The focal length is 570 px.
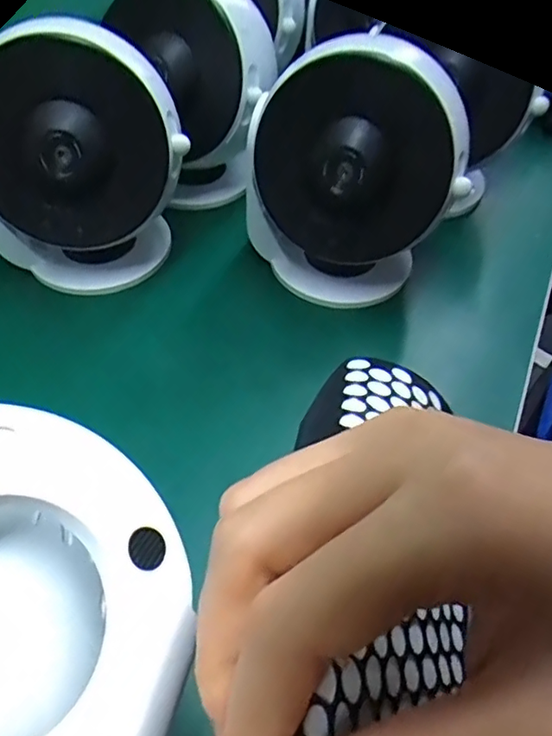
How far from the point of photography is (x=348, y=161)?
263mm

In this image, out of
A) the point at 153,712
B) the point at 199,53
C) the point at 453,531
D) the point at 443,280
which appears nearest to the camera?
the point at 453,531

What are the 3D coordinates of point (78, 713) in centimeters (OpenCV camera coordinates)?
(-3.9, 6.9, 11.4)

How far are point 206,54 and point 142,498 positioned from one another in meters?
0.274

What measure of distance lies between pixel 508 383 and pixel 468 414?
0.075 metres

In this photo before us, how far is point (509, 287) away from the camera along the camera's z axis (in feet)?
1.396

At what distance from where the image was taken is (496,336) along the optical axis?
480 mm

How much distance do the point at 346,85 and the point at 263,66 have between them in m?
0.095

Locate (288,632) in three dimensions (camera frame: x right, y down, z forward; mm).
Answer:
(2, 43, 93)

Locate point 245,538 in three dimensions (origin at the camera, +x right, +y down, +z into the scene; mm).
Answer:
(-6, 32, 107)

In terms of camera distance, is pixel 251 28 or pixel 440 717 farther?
pixel 251 28

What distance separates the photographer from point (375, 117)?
260 millimetres

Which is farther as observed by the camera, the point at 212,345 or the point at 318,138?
the point at 212,345

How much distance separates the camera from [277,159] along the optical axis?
281 millimetres

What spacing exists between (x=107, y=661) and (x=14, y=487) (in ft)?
0.138

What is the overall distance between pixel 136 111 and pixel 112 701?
9.78 inches

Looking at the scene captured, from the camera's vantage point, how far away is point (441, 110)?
255 mm

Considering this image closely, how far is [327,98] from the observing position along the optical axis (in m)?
0.261

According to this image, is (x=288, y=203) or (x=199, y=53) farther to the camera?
(x=199, y=53)

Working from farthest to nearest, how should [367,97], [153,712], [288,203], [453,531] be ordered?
1. [288,203]
2. [367,97]
3. [153,712]
4. [453,531]

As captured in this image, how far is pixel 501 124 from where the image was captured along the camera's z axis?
331 millimetres

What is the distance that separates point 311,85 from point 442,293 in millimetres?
260

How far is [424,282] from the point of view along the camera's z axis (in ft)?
1.629
